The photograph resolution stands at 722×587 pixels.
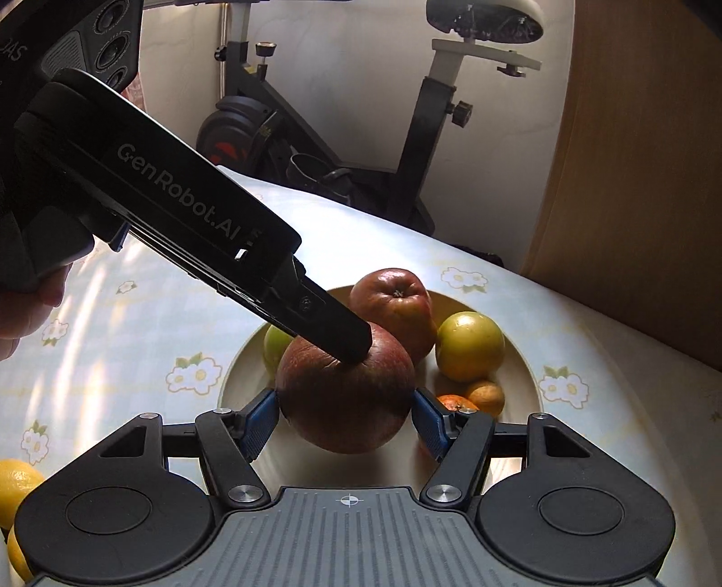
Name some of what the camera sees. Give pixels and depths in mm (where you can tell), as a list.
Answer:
- plate (518, 361): 200 mm
- exercise bike (419, 135): 596 mm
- lemon (14, 487)
- small brown fruit (485, 395): 180 mm
- yellow fruit (469, 345): 191 mm

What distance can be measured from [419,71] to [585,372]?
87.4cm

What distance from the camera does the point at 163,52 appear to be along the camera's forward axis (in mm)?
764

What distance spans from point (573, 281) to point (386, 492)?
1.109ft

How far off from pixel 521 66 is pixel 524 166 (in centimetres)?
39.1

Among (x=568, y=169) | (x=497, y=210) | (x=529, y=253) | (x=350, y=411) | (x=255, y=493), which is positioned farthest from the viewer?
(x=497, y=210)

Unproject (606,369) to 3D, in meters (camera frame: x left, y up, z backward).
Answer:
(-0.218, -0.045, -0.219)

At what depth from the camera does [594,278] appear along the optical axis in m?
0.278

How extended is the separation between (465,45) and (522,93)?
1.017 ft

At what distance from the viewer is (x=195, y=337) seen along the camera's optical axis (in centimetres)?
25.7

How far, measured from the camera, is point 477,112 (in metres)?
0.723

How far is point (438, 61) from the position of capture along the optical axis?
1.557 feet

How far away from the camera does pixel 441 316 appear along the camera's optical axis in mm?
242

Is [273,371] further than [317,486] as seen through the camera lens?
Yes

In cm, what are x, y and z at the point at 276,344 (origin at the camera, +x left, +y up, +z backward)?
(4.1, -1.7, -19.8)

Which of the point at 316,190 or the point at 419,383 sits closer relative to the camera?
the point at 419,383

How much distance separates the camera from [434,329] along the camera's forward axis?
0.664 ft

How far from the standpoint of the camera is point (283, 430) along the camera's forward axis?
19.8 centimetres
